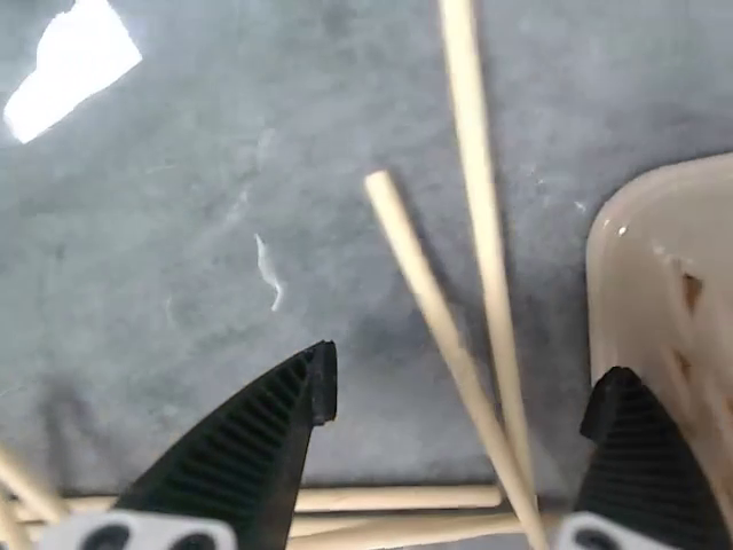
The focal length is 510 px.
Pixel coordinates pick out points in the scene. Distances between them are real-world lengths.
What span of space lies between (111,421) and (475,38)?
136 millimetres

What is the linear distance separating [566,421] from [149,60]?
144 mm

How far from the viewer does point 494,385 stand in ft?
0.48

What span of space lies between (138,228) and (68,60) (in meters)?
0.04

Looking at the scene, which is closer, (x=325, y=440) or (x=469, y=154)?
(x=469, y=154)

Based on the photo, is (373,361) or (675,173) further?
(373,361)

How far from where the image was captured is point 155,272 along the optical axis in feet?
0.42

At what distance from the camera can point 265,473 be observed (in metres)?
0.09

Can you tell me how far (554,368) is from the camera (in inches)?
5.77

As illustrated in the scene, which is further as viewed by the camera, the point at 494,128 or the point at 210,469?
the point at 494,128

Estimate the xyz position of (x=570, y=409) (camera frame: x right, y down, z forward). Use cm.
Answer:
(5.7, 3.9, 15.2)

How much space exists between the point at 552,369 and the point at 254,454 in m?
0.09

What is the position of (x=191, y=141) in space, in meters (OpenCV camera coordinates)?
(-0.043, -0.031, 0.119)

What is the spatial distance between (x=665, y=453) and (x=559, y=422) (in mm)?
64

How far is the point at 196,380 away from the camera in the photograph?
141 mm

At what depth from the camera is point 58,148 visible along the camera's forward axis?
0.12 meters

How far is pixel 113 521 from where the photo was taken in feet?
0.24

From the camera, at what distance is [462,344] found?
0.465ft

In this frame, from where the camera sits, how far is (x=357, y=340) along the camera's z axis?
140 mm

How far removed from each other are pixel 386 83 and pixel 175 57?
4.6 centimetres

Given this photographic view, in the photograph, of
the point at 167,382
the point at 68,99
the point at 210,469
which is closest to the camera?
the point at 210,469

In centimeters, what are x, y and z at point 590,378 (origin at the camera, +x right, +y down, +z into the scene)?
(6.1, 2.9, 14.8)

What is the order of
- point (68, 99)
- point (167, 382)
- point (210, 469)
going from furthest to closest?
point (167, 382) → point (68, 99) → point (210, 469)
